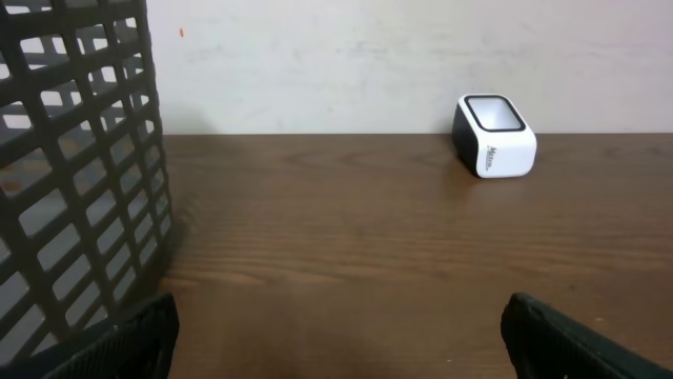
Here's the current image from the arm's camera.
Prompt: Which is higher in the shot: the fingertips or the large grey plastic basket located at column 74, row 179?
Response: the large grey plastic basket located at column 74, row 179

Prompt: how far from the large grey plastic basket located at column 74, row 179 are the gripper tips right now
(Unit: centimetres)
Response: 17.9

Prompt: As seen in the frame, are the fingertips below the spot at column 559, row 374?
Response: no

